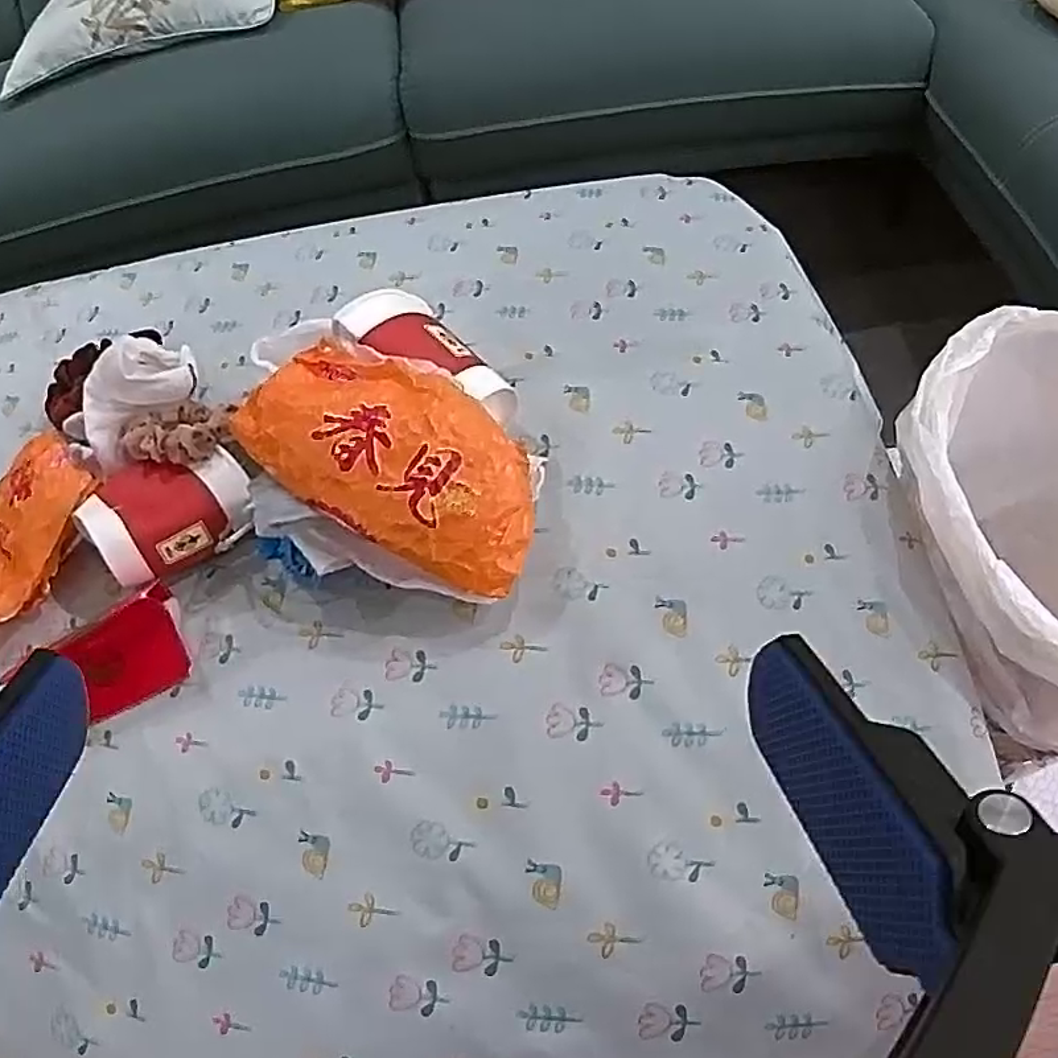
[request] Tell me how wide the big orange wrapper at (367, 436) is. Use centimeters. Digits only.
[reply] 8.1
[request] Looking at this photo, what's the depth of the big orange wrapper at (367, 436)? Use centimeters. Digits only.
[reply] 36.2
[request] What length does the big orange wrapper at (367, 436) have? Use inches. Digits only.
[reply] 5.5
